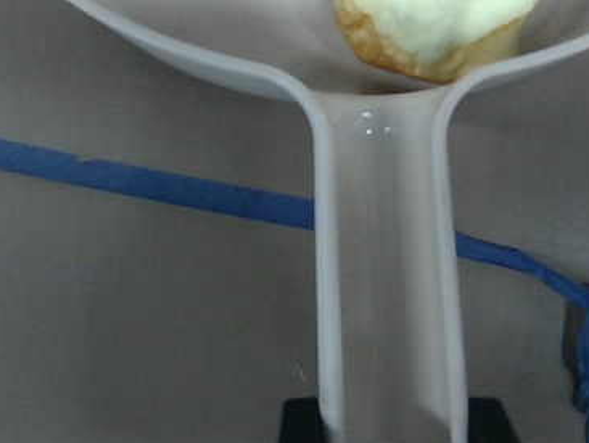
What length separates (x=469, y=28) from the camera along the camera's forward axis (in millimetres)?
200

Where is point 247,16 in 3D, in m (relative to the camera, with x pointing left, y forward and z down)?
(0.014, 0.220, -0.061)

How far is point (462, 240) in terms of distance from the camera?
239mm

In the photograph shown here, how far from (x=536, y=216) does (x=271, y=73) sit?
0.12 meters

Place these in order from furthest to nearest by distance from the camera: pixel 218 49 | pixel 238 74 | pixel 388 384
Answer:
pixel 218 49 > pixel 238 74 > pixel 388 384

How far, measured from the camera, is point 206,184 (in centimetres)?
24.5

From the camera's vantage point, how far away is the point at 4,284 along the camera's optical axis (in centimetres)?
24.6

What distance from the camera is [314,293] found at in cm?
23.7

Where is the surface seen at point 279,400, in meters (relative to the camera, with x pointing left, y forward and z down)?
(0.005, 0.239, 0.056)

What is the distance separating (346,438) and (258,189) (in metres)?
0.12

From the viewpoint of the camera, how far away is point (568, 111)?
24.1 cm

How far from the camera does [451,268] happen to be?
149mm

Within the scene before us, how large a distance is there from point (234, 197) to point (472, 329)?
88 mm

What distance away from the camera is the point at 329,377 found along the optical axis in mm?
140

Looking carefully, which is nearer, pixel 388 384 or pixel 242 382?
pixel 388 384

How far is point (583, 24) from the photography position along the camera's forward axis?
0.695 ft

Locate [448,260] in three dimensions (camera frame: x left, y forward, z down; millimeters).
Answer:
(-31, 150, 8)

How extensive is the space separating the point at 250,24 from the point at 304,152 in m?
0.05

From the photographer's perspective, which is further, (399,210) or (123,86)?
(123,86)

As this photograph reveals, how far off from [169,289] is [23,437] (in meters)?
0.06

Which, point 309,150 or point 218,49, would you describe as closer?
point 218,49

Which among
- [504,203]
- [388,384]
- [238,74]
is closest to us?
[388,384]

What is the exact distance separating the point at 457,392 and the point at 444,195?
0.04 meters
